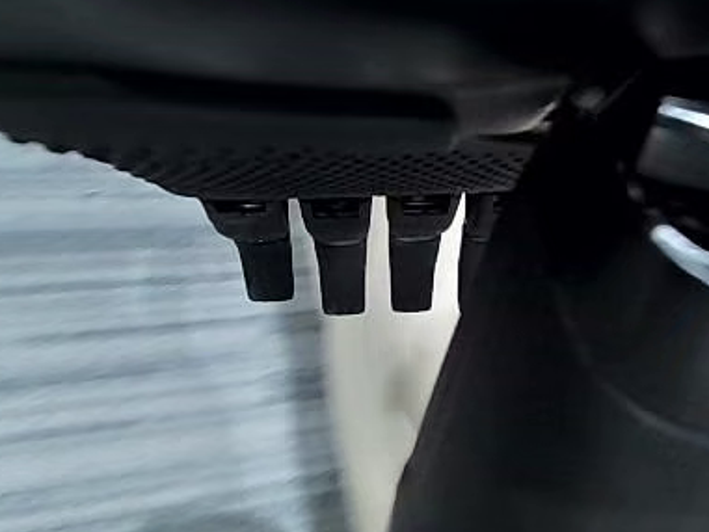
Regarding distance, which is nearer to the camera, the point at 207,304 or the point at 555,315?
the point at 555,315

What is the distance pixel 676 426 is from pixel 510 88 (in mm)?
38

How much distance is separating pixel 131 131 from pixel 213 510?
0.70 m

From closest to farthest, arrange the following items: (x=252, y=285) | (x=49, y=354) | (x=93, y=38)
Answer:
1. (x=93, y=38)
2. (x=252, y=285)
3. (x=49, y=354)

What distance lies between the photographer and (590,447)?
0.195 feet

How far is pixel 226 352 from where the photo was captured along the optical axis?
75.3 centimetres

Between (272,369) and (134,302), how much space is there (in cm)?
19.8

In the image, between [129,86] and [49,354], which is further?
[49,354]

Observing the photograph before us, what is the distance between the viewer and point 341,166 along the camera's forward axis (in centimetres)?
8.5

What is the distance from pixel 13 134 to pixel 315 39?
40 millimetres

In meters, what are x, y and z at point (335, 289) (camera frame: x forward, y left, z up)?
(0.165, 0.005, -0.007)

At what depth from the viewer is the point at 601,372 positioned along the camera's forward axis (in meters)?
0.06

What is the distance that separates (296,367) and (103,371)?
0.775 ft

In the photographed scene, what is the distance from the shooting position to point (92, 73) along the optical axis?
6.0 cm

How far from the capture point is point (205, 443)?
2.330ft

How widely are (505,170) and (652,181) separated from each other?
0.03 metres

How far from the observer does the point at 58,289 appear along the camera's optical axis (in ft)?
2.44

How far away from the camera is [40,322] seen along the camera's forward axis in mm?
723

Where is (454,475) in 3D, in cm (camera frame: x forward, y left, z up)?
(7.6, -1.4, -2.8)

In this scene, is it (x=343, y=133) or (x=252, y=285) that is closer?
(x=343, y=133)

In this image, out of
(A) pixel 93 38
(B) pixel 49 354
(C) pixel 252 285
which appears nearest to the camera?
(A) pixel 93 38

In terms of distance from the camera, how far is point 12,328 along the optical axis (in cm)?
71.6

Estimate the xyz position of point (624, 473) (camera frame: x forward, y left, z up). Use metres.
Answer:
(0.058, -0.028, -0.022)
